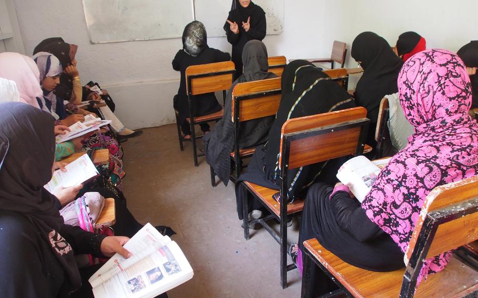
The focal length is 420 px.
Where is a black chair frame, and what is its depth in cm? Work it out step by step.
Location: (283, 189)
Edges: (280, 283), (334, 124)
Span in pixels = √((334 - 280)² + (283 - 124)²) = 168 px
Real span ≈ 75.8 cm
Depth = focal length × real span / span in pixels = 420 × 75.8 / 168 = 189.5 cm
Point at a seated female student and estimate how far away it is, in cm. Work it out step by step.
Location: (293, 105)
Edges: (251, 226), (320, 69)
Span in pixels = √((320 - 251)² + (226 - 69)²) = 171 px
Real span ≈ 88.0 cm
Depth = focal length × real span / span in pixels = 420 × 88.0 / 171 = 216.1 cm
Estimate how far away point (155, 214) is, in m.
2.795
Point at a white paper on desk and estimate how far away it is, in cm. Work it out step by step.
Location: (73, 174)
Edges: (44, 188), (93, 164)
Span in pixels = √((93 - 44)² + (188 - 164)²) = 55 px
Real span ≈ 24.4 cm
Depth = focal length × real span / span in pixels = 420 × 24.4 / 55 = 186.3 cm
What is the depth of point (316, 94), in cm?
202.7
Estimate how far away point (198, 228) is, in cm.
263.0
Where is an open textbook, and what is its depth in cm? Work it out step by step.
Location: (360, 174)
Edges: (345, 184), (389, 158)
Span in pixels = √((389 - 345)² + (184 - 158)²) = 51 px
Real span ≈ 20.1 cm
Depth = focal length × real span / span in pixels = 420 × 20.1 / 51 = 165.5 cm
